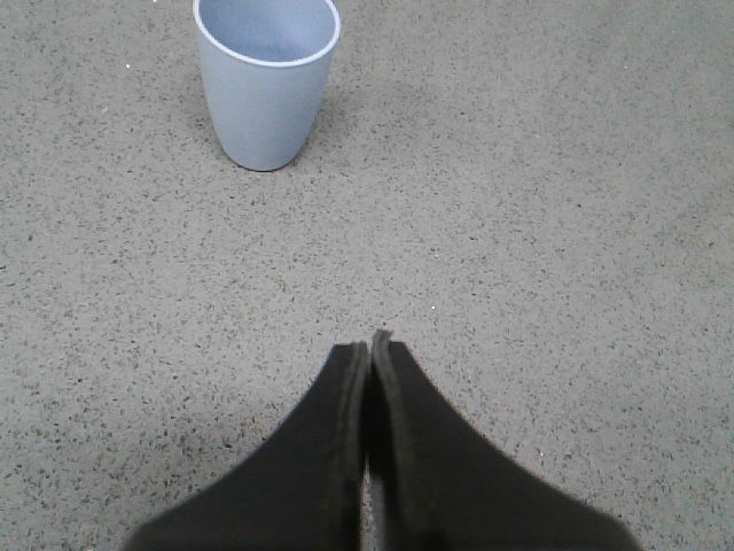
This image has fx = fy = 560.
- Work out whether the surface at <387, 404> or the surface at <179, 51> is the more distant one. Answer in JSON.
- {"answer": "surface at <179, 51>"}
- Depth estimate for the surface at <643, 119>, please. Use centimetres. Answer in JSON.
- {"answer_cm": 49}
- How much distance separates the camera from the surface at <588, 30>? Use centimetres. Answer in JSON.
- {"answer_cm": 54}
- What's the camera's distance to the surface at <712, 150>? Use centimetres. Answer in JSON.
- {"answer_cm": 49}
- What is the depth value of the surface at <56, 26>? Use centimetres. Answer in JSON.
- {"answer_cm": 41}
